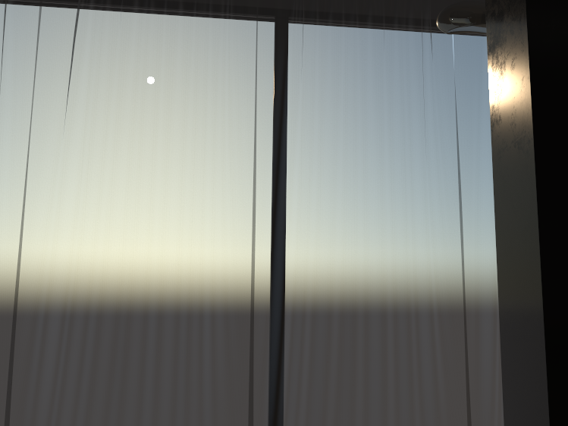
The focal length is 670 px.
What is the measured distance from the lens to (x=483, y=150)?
141 inches

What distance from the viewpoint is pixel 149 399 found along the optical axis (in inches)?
128

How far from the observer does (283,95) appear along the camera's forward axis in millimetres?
3572

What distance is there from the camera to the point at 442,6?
3.67 meters

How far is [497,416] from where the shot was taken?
3.35 m

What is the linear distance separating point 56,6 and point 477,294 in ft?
8.66

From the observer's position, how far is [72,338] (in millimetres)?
3268

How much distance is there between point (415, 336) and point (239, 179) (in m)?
1.22

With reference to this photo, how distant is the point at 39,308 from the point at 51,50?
1.28 meters

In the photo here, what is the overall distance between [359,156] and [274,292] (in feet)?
2.74

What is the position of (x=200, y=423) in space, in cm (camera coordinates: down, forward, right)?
(100, 328, -39)

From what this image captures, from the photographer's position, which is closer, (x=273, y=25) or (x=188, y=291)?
(x=188, y=291)

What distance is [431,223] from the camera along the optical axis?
350 centimetres

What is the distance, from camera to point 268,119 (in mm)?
3496

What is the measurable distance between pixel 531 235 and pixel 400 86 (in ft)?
10.7

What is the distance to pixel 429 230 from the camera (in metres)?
3.43

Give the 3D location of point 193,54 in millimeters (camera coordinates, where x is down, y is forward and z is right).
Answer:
(-830, 3528, -466)

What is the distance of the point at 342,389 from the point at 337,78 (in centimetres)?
160

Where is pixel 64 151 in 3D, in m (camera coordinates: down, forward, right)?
(-0.30, 3.35, -1.06)

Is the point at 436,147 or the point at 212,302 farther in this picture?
the point at 436,147

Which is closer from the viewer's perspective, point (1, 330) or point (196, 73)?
point (1, 330)
